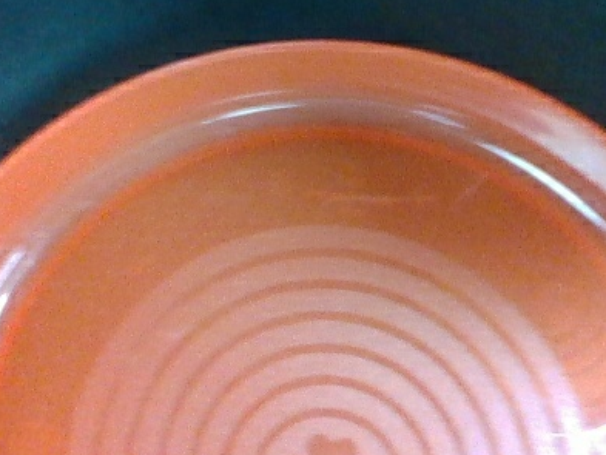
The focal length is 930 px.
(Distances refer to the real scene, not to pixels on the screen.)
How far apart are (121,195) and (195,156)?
0.02 metres

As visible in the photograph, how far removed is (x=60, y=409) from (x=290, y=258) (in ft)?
0.19

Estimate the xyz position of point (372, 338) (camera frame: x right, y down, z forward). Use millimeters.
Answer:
(15, 24, 202)

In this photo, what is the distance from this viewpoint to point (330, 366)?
0.664 feet

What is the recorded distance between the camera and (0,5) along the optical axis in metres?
0.20

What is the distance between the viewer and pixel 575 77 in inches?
7.85

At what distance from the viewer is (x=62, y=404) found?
206 mm

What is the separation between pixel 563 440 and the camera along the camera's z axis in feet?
0.66

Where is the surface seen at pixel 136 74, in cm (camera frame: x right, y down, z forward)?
(-3.6, -3.3, 20.3)

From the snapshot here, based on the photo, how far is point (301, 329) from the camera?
202mm

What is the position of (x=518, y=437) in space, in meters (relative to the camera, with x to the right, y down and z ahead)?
(0.045, 0.044, 0.200)

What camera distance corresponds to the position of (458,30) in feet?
0.66

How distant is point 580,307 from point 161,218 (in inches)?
3.59

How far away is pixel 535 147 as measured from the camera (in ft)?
0.62

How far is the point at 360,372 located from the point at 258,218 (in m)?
0.04

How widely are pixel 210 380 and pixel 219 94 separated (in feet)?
0.20

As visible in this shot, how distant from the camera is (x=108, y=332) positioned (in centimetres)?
20.5

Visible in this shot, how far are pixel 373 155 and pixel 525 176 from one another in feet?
0.10
